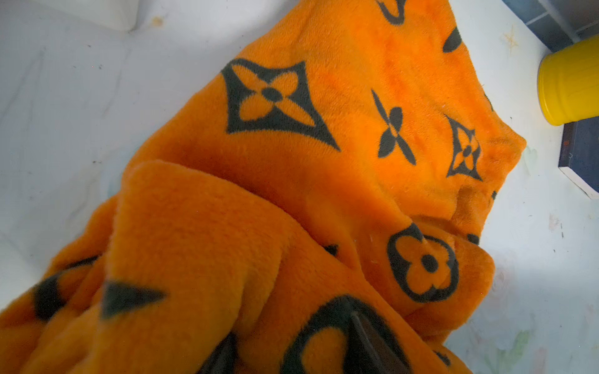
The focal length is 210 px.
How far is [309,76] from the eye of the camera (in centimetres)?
11.1

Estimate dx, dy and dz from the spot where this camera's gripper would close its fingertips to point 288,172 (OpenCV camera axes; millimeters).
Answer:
(-3, -61, 11)

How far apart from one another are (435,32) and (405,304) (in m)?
0.187

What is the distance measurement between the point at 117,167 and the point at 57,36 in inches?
2.36

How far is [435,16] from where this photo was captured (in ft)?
0.510

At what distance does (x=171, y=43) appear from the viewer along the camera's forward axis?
114 millimetres

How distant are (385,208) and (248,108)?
9.8cm

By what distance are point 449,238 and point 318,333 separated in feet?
0.483

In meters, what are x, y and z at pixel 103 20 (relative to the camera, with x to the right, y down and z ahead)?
(-0.093, -0.079, 0.101)

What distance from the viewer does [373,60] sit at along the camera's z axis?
13.1 cm

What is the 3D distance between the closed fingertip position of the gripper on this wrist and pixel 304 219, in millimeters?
41

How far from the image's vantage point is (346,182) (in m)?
0.118

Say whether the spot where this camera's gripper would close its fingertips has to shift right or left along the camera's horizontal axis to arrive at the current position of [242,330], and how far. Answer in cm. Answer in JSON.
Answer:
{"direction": "left", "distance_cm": 1.7}

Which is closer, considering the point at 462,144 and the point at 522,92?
the point at 462,144

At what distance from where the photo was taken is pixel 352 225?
0.128 meters

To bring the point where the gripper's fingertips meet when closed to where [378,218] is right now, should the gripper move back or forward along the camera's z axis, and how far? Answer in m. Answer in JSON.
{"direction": "forward", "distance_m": 0.039}

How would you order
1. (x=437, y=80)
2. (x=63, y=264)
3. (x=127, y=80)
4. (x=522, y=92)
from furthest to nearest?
(x=522, y=92)
(x=437, y=80)
(x=127, y=80)
(x=63, y=264)

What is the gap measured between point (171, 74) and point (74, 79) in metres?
0.041

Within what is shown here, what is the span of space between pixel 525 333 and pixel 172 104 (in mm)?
445

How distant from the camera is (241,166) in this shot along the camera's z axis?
0.098 m

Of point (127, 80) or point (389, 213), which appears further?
point (389, 213)

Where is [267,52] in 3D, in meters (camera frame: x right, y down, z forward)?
(-0.014, -0.070, 0.110)

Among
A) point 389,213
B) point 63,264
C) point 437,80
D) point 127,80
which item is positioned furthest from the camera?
point 437,80

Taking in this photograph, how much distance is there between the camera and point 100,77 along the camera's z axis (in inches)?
4.04

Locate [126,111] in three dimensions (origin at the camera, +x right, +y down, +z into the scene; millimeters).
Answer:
(-85, -40, 107)

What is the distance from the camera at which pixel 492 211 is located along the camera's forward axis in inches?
9.21
